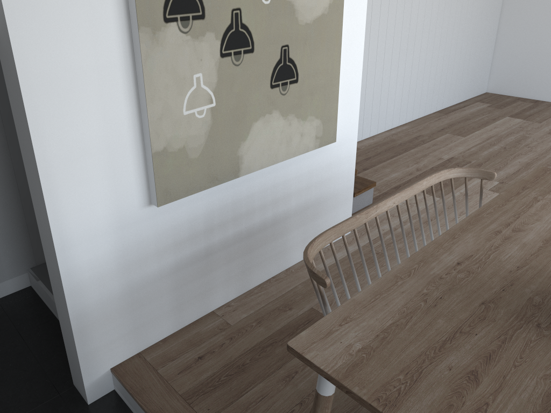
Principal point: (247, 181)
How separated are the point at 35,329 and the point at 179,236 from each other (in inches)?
46.5

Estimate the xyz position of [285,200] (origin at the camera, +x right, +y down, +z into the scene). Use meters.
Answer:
(0.23, 0.12, 2.90)

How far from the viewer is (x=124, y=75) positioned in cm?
196

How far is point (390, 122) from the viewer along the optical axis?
5756 millimetres

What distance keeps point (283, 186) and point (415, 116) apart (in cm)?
390

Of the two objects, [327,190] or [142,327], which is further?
[327,190]

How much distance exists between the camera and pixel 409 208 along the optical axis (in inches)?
90.4

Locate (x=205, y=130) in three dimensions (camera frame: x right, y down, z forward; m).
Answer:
(-0.20, -0.24, 2.25)

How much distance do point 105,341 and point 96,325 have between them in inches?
4.6

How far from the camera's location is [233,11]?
85.1 inches

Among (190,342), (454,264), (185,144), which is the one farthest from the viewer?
(190,342)

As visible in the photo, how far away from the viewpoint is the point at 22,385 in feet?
8.02

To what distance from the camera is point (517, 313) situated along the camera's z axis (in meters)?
1.53

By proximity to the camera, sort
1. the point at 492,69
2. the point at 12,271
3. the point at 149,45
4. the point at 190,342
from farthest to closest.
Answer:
the point at 492,69
the point at 12,271
the point at 190,342
the point at 149,45

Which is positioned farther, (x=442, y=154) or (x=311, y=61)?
(x=442, y=154)

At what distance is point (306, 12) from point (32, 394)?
7.86ft

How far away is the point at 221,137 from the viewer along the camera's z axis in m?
2.33

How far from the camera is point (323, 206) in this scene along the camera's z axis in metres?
3.19

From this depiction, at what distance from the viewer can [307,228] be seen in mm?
3138

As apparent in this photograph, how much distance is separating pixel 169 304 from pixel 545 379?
1724 millimetres

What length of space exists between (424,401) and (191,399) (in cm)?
126

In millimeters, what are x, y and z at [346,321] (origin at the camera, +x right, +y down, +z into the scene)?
(315, 448, 1519)

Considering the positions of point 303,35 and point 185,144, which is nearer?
point 185,144
